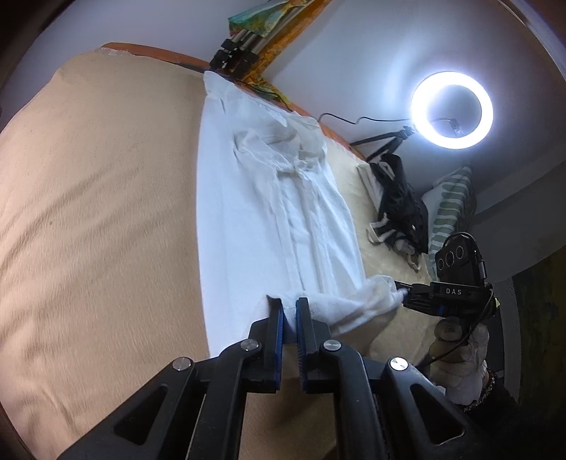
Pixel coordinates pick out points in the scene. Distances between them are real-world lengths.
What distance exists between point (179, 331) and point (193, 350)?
1.8cm

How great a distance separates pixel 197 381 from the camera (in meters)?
0.06

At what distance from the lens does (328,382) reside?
64 millimetres

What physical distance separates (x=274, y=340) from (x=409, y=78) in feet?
2.11

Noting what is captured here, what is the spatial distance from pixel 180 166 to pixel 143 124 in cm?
7.4

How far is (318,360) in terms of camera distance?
0.243 feet

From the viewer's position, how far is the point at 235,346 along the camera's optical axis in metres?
0.08

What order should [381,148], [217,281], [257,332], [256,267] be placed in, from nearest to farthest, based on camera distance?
1. [257,332]
2. [217,281]
3. [256,267]
4. [381,148]

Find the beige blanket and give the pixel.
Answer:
[99, 198]

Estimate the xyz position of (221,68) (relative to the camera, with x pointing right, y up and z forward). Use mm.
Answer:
(-123, 341, 308)

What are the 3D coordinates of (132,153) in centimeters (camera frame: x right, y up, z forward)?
(-14.4, 8.6, 15.5)

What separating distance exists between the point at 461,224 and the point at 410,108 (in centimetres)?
74.9

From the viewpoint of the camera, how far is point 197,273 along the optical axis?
0.16m

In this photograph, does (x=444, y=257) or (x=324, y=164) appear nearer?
(x=444, y=257)

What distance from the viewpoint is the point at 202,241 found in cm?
16.9

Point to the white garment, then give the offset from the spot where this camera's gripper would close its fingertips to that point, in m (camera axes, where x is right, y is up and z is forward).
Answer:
(276,212), offset (-0.009, 0.069, 0.109)

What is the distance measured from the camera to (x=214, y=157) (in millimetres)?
211

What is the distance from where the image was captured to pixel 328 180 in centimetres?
34.1

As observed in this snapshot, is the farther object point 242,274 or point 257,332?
point 242,274
